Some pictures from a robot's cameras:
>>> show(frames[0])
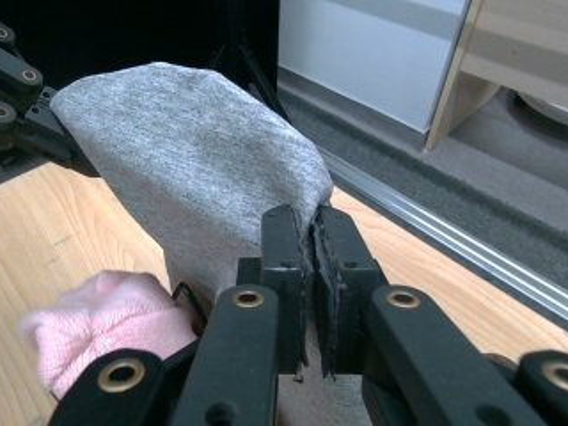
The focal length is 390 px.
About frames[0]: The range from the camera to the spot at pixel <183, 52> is 57.0 inches.
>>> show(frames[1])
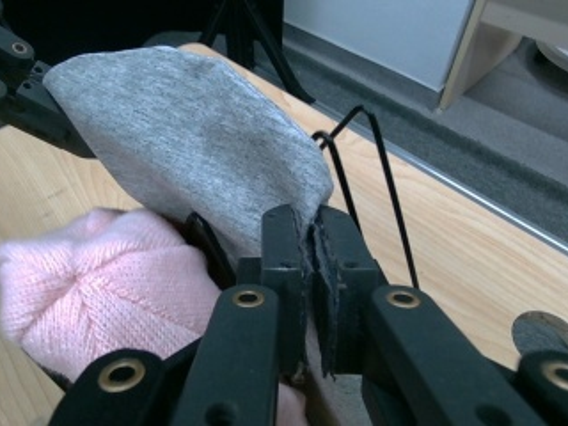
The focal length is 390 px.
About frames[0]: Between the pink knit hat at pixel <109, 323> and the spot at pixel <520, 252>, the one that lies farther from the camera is the spot at pixel <520, 252>.
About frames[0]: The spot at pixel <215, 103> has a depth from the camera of 4.8 inches.
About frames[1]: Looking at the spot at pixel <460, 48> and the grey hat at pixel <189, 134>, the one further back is the spot at pixel <460, 48>.
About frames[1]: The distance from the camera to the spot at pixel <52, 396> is 10.3 inches.
